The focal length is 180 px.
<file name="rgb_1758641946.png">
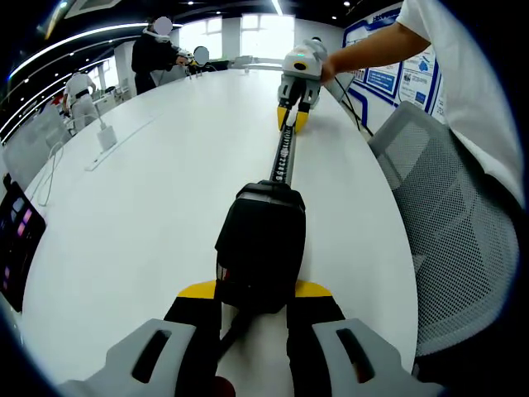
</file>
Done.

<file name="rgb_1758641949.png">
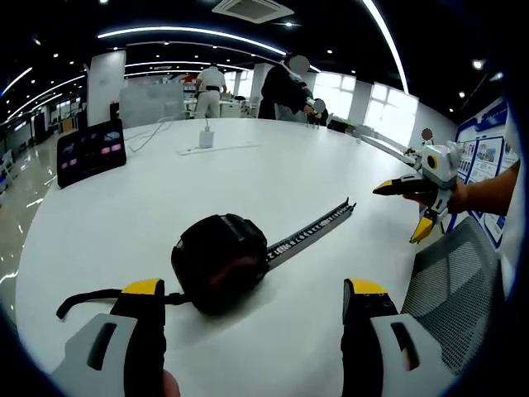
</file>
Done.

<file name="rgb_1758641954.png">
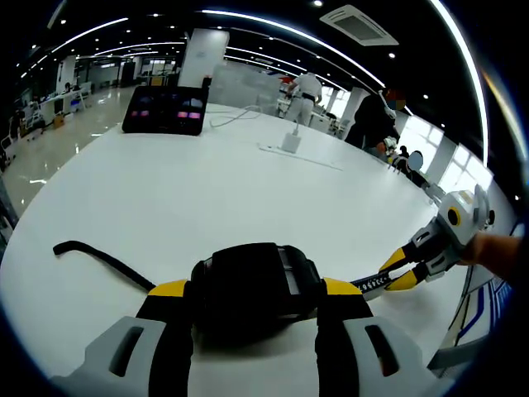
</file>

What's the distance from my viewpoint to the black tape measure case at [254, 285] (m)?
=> 0.079 m
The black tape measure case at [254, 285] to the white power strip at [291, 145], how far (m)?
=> 0.450 m
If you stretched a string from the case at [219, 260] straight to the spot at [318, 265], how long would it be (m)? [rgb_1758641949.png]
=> 0.158 m
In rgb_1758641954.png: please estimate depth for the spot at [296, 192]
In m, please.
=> 0.332 m
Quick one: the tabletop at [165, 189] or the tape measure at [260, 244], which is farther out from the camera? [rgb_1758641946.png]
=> the tabletop
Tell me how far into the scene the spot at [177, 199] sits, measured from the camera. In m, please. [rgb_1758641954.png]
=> 0.229 m
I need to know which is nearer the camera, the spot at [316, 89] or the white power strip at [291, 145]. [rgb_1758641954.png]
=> the white power strip at [291, 145]
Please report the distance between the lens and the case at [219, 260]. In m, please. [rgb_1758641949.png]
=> 0.114 m
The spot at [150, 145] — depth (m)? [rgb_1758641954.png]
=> 0.332 m
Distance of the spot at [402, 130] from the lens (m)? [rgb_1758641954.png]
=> 4.137 m
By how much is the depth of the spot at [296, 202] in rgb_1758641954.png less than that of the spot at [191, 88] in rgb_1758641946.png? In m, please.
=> 0.407 m
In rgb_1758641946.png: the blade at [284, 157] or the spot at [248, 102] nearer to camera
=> the blade at [284, 157]
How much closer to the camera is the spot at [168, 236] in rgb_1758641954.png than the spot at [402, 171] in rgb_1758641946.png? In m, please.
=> 0.085 m
